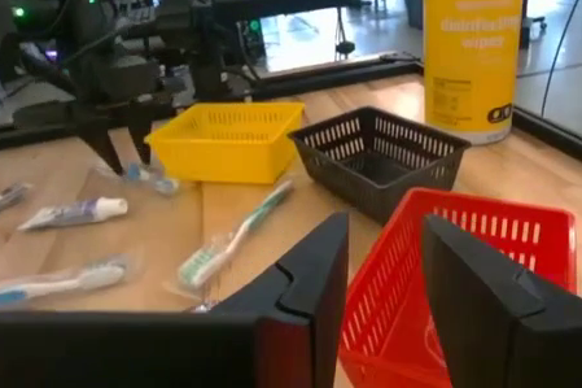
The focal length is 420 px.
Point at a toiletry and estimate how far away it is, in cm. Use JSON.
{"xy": [90, 212], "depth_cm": 41.5}
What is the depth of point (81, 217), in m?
0.415
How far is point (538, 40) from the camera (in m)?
4.129
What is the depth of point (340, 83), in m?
0.755
